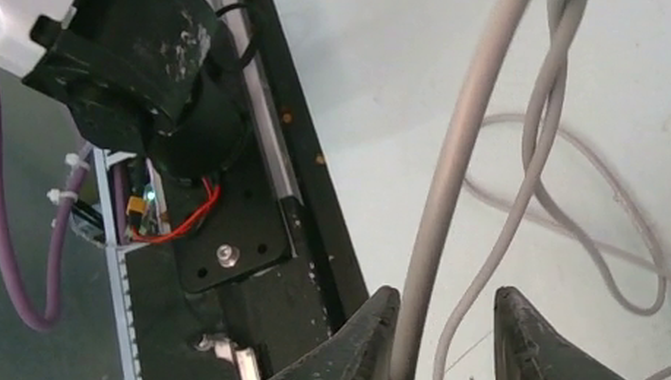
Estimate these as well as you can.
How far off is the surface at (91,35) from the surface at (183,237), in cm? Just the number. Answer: 14.5
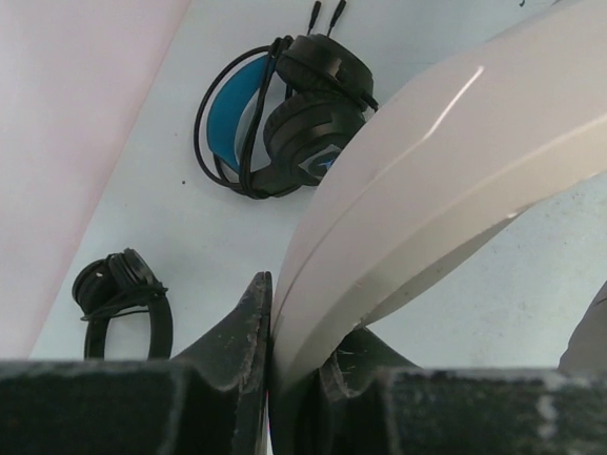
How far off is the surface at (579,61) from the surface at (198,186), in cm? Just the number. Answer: 53.2
